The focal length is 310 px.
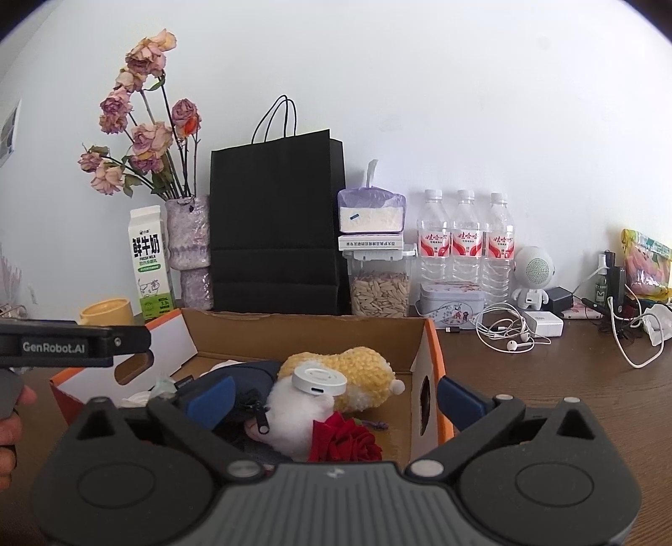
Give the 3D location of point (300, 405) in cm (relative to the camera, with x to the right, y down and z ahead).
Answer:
(-2.4, 6.7, 19.7)

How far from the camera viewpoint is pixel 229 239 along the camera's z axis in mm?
554

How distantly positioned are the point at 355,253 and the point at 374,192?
0.323 ft

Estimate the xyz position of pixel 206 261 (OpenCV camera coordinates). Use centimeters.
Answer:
(-26.0, -8.4, 58.3)

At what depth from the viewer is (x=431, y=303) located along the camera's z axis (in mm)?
473

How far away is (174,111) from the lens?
1.378 ft

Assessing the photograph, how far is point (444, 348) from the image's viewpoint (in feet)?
1.357

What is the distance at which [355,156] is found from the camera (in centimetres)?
55.7

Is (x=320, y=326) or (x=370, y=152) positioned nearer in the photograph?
(x=320, y=326)

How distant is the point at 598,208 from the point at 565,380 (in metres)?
0.433

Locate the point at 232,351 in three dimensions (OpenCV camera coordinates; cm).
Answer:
(-13.7, 6.4, 39.3)

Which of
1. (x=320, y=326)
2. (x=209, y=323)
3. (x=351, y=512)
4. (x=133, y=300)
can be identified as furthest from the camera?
(x=133, y=300)

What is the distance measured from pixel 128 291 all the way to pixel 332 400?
86.5 cm

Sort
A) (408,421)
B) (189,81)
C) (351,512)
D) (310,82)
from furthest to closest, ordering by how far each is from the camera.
(189,81) → (310,82) → (408,421) → (351,512)

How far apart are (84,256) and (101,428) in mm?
1129

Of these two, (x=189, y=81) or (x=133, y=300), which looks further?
(x=133, y=300)

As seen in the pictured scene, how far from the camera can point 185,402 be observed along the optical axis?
0.089m

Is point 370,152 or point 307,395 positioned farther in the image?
point 370,152

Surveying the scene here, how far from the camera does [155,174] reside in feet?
1.737

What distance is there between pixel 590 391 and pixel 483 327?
209mm

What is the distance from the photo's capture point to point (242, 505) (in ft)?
0.144

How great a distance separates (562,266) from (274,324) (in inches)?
22.41

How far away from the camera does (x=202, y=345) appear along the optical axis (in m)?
0.402
